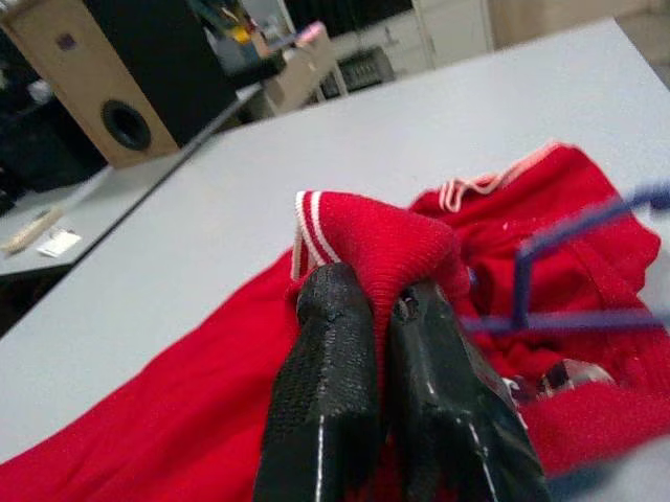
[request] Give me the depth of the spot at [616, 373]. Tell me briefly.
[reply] Somewhere near 17.3 cm.
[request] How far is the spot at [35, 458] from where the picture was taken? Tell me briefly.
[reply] Roughly 28.6 cm from the viewpoint.
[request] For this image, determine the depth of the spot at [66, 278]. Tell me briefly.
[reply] Around 59.2 cm.
